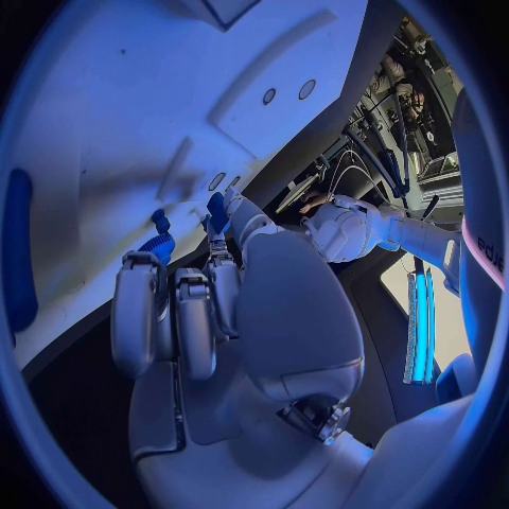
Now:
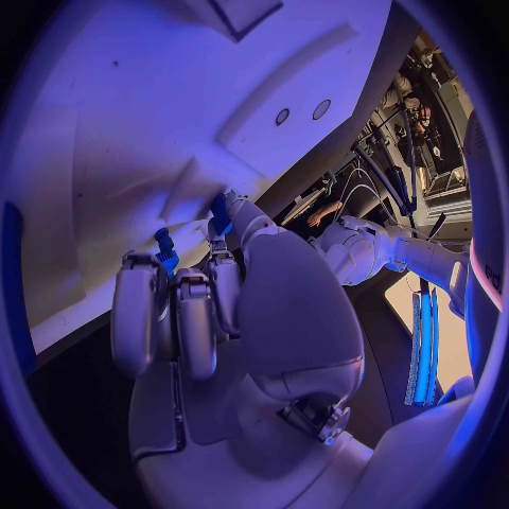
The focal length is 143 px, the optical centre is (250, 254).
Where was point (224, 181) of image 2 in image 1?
[217, 161]
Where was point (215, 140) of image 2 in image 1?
[208, 120]
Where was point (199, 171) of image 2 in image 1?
[194, 150]
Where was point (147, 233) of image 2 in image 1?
[145, 214]
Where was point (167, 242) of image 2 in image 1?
[163, 222]
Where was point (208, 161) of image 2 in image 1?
[201, 141]
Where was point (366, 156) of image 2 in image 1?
[359, 140]
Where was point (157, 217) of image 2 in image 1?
[154, 198]
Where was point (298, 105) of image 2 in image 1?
[284, 85]
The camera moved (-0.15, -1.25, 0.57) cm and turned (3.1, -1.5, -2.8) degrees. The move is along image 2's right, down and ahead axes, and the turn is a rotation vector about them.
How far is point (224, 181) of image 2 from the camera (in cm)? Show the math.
Same point in image 1: (217, 161)
Lens distortion: too large to triangulate
Depth ≈ 11.6 cm
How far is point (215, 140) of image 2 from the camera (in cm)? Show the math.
Same point in image 1: (208, 120)
Lens distortion: too large to triangulate
Depth ≈ 7.7 cm
